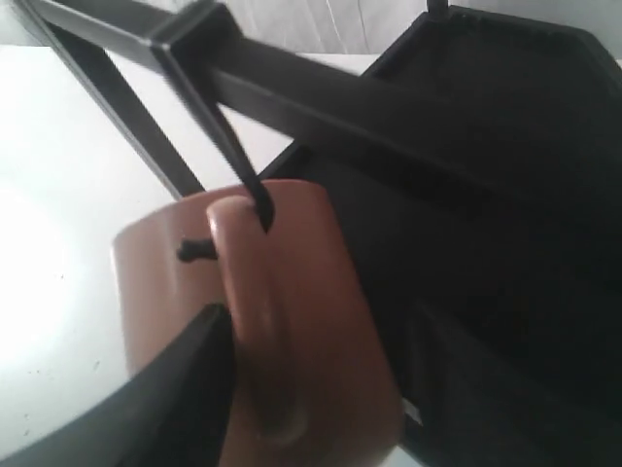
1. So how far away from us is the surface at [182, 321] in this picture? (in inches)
About 4.7 inches.
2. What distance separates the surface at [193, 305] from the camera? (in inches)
4.7 inches from the camera.
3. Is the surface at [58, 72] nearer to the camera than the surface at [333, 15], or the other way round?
the surface at [333, 15]
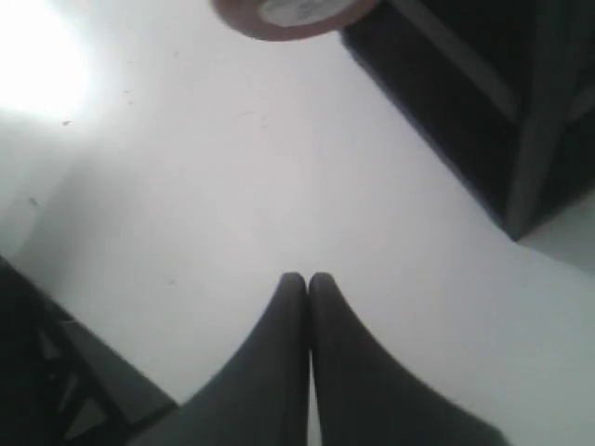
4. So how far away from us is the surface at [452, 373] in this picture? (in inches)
About 12.0 inches.
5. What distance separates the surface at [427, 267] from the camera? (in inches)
13.5 inches from the camera.
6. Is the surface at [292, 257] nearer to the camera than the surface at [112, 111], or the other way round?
the surface at [292, 257]
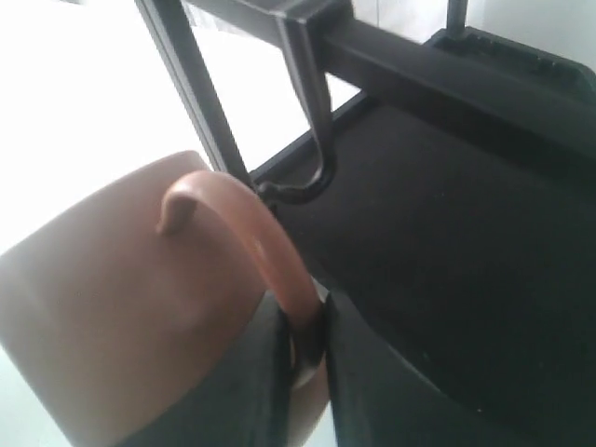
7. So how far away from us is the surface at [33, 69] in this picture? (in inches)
About 32.3 inches.
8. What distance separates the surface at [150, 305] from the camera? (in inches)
5.0 inches from the camera.
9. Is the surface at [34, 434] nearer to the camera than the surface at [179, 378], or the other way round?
the surface at [179, 378]
